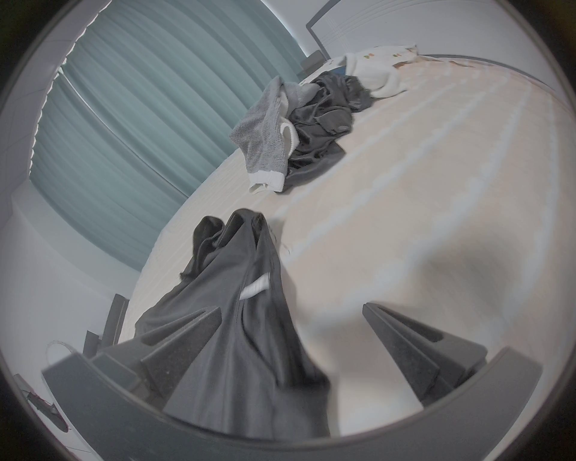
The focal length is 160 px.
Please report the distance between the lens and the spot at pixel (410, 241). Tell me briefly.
Depth: 3.8 inches.

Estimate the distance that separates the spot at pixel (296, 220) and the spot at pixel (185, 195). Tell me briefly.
Close to 65.1 inches.

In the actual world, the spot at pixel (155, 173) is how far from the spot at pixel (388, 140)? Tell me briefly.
That's roughly 70.2 inches.

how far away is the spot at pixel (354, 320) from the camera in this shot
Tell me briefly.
Its depth is about 3.7 inches.

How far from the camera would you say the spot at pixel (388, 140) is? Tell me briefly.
It's about 6.7 inches away.

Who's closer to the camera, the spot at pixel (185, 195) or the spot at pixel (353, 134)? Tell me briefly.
The spot at pixel (353, 134), I think.

